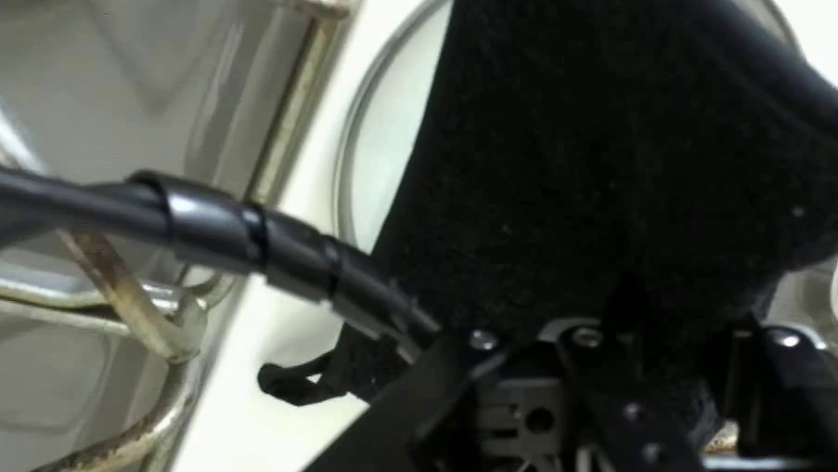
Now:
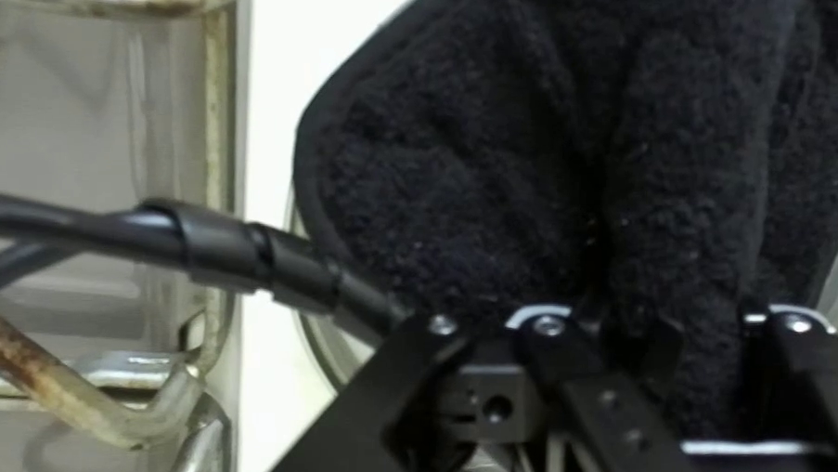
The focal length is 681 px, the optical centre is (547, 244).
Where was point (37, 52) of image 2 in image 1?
[149, 4]
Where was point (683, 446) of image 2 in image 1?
on the gripper
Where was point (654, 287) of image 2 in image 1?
moved
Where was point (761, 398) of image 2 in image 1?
on the gripper
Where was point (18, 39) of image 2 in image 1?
out of view
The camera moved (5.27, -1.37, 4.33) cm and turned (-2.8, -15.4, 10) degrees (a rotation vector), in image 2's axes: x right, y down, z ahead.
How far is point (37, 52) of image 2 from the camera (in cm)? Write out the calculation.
Match in image 1: (149, 4)
Lens distortion: small
With the camera's turn undone = (149, 4) rotated by (2.8, 15.4, -10) degrees = (328, 47)
Disparity in x = 328 − 37 = 291 px
Pixels from centre = 328 − 547 = -219 px
Depth = (focal length × move right − pixels from centre × move ahead) / disparity = (681 × 5.27 − (-219) × 4.33) / 291 = (3588.87 − (-948.27)) / 291 = 4537.14 / 291 = 15.6 cm
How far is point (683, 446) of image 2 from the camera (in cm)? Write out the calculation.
Match in image 1: it moves with the camera, so can't triangulate
Depth ≈ 9.2 cm
